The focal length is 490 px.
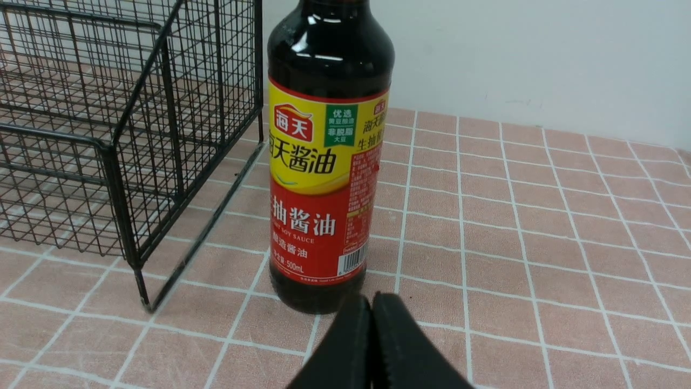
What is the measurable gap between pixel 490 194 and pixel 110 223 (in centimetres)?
33.5

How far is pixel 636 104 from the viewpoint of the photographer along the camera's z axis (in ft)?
1.882

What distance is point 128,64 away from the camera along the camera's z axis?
606 millimetres

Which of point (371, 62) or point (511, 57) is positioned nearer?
point (371, 62)

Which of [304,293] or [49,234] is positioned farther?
[49,234]

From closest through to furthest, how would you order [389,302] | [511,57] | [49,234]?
1. [389,302]
2. [49,234]
3. [511,57]

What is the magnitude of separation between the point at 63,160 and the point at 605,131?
0.589 m

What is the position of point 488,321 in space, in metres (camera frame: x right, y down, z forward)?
(0.092, 0.082, 0.340)

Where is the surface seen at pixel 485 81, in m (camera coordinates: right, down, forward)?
(0.152, -0.144, 0.579)

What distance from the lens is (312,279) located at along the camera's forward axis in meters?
0.301

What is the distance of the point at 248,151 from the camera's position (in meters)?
0.493

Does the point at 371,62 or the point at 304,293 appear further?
the point at 304,293

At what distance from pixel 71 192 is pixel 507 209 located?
379 millimetres

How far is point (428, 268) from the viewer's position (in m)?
0.378

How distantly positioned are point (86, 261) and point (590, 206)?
0.437m

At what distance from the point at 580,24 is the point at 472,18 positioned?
11.5 cm

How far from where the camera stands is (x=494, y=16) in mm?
533

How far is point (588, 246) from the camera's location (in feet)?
1.385

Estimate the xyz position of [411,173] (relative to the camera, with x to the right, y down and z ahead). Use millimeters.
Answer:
(56, -30, 490)

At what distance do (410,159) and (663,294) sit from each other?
25.2cm

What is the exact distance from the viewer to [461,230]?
422 millimetres

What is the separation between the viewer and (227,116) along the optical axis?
1.572 ft

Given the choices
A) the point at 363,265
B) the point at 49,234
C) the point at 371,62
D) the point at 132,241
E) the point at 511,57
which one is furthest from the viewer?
the point at 511,57
